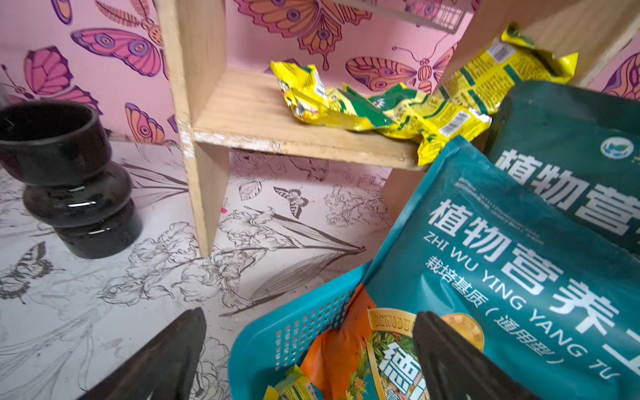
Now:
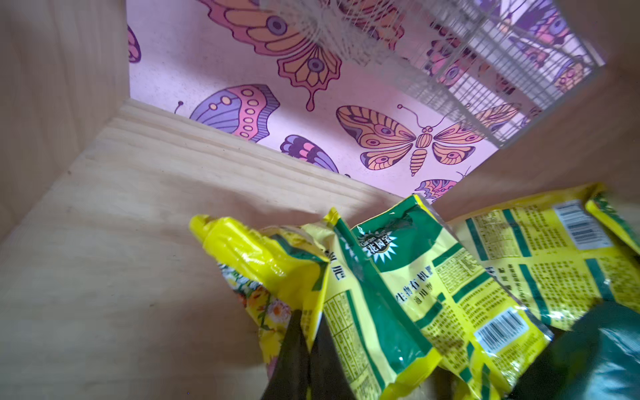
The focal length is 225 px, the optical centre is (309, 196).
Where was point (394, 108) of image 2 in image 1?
[390, 50]
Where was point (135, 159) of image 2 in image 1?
[240, 81]
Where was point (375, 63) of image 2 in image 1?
[364, 19]
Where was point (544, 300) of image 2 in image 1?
[482, 101]
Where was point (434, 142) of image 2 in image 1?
[434, 72]
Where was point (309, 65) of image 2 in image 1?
[319, 35]
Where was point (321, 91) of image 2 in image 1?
[331, 52]
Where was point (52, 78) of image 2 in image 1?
[213, 42]
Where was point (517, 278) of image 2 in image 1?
[466, 97]
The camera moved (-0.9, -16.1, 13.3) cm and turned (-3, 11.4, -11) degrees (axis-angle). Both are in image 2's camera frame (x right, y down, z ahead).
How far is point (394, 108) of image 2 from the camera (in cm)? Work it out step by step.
Same point in image 1: (390, 50)
Lens distortion: small, but non-square pixels can throw off triangulation
Estimated depth ≈ 38.8 cm
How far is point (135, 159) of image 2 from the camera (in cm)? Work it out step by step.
Same point in image 1: (240, 81)
Lens distortion: small, but non-square pixels can throw off triangulation
Estimated depth ≈ 14.5 cm
